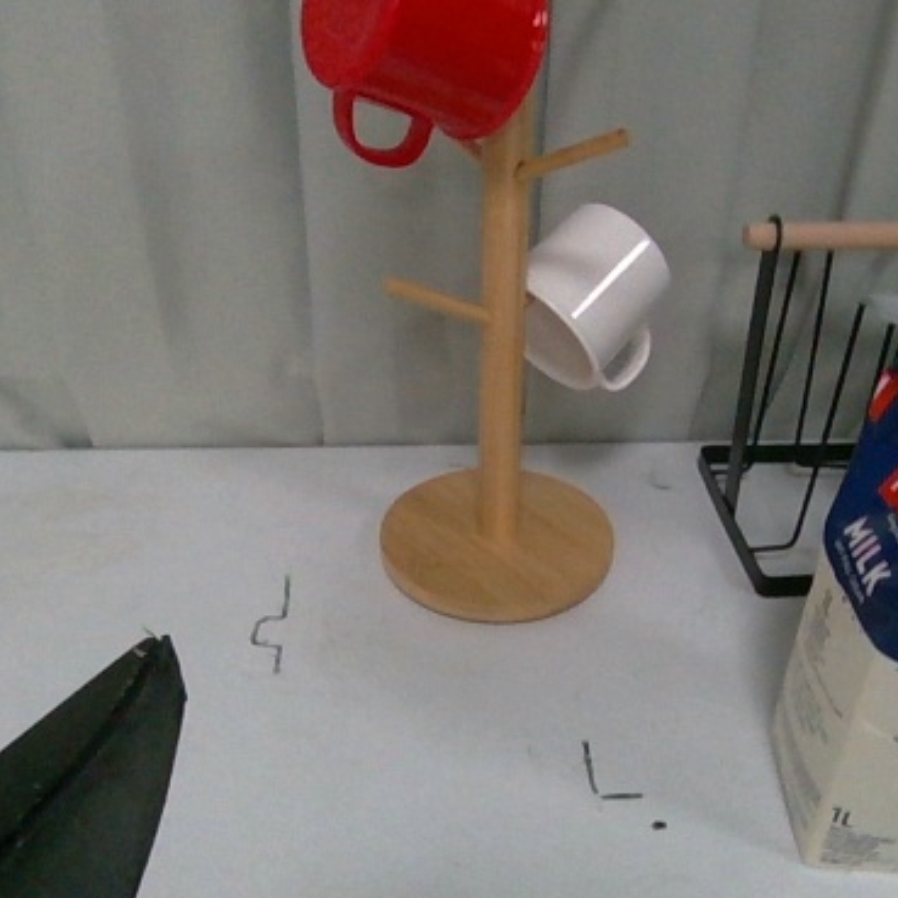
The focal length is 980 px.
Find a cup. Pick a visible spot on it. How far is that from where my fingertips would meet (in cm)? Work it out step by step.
Where the fingertips would meet: at (566, 647), depth ≈ 10.2 cm
Cup: at (597, 271), depth ≈ 46.8 cm
Forward = object depth - fingertip depth = 46.8 - 10.2 = 36.6 cm
Right of the fingertips ≈ 4.7 cm
Down from the fingertips ≈ -10.4 cm
Total distance = √(forward² + right² + down²) = √(36.6² + 4.7² + (-10.4)²) = 38.3 cm
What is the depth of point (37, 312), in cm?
55.0
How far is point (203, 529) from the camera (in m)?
0.550
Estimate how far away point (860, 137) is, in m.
0.514
